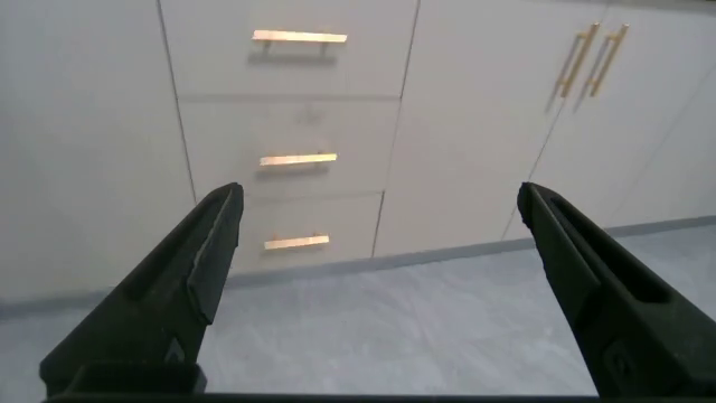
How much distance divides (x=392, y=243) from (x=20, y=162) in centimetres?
76.9

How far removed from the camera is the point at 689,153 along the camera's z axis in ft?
3.573

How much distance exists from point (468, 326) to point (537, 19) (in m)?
0.735

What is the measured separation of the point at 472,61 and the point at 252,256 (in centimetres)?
64.3

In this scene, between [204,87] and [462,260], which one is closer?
[204,87]

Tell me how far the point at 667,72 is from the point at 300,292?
1.066 metres

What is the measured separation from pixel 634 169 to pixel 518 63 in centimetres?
61.3

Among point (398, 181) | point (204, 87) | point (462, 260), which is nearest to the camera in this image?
point (204, 87)

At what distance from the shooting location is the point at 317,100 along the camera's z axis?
67.7 centimetres

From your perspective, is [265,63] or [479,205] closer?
[265,63]

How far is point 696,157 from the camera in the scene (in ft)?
3.635

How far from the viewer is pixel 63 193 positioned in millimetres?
656

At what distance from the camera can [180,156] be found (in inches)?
26.49

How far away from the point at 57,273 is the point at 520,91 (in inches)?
41.50

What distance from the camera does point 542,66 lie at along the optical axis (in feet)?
2.506

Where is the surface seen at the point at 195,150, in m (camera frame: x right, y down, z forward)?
(-0.298, -0.095, 0.674)

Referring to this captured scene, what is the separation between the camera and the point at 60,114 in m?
0.580

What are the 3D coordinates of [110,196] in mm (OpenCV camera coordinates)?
(-463, -10, 683)

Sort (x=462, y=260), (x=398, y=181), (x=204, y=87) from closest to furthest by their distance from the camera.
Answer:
(x=204, y=87)
(x=398, y=181)
(x=462, y=260)

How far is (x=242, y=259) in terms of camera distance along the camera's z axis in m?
0.863

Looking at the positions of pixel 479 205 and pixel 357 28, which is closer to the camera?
pixel 357 28

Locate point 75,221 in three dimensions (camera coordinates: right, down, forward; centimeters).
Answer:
(-53.9, 3.7, 69.5)

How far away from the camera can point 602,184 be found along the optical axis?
3.494ft
